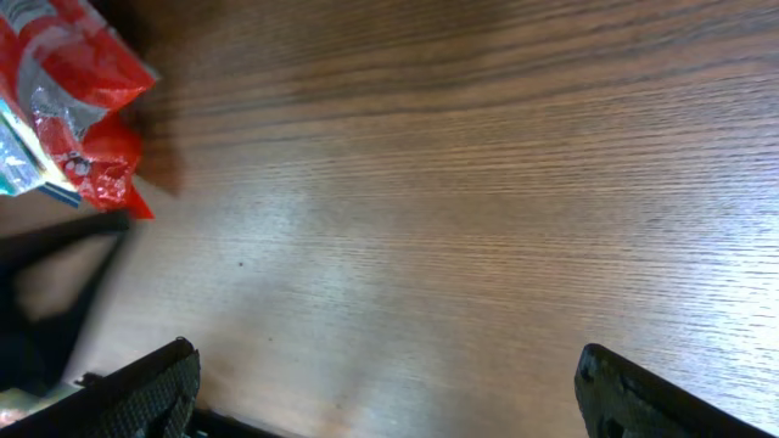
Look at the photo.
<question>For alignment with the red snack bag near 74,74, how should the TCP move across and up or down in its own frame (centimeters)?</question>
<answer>left 15.0cm, up 5.6cm</answer>
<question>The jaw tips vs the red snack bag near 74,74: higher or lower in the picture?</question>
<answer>lower</answer>
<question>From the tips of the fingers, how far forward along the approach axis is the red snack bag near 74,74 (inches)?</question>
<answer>5.0in</answer>
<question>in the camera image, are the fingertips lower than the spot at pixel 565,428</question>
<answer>no</answer>
